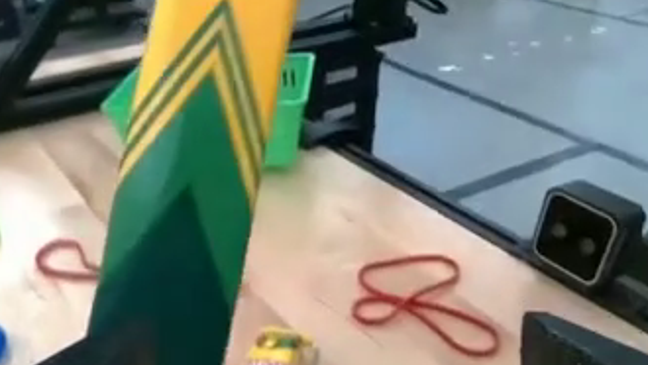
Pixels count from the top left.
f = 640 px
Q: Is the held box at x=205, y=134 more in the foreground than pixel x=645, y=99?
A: yes
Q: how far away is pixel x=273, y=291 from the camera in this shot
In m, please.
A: Roughly 0.363 m from the viewpoint.
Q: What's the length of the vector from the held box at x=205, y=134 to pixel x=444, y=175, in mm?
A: Around 2271 mm.
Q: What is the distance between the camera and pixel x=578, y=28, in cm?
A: It's roughly 396.9 cm from the lens.
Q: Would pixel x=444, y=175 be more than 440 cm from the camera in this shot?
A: no
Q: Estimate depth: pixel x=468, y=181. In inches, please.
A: 90.2 in or so.
